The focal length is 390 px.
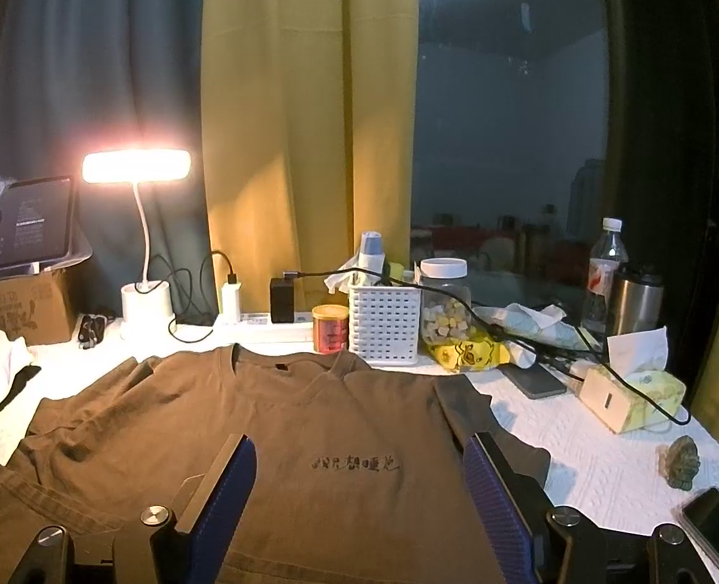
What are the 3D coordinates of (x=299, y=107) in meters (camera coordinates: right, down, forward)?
(-0.089, -0.278, 0.532)

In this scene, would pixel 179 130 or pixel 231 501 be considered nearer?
pixel 231 501

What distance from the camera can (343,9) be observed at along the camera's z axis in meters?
0.503

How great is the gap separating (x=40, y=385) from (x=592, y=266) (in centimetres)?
86.2

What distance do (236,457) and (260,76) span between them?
1.780 ft

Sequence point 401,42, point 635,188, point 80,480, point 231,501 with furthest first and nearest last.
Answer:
point 635,188 > point 401,42 > point 80,480 > point 231,501

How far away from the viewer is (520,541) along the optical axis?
0.063 m

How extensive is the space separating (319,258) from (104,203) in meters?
0.399

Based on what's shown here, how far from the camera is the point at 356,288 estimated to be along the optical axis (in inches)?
19.84

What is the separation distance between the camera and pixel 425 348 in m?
0.564

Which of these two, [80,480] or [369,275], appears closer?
[80,480]

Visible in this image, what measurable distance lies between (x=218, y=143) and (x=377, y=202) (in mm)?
261

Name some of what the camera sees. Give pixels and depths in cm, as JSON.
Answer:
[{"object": "tissue box", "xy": [640, 404], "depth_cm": 33.6}, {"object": "white-covered table", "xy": [616, 478], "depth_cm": 28.8}]

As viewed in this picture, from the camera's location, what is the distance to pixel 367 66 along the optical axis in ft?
1.559

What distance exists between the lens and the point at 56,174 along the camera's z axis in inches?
20.78

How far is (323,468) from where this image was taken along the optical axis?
327mm

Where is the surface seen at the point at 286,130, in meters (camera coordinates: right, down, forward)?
(-0.103, -0.234, 0.518)

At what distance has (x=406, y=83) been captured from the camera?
0.468 metres
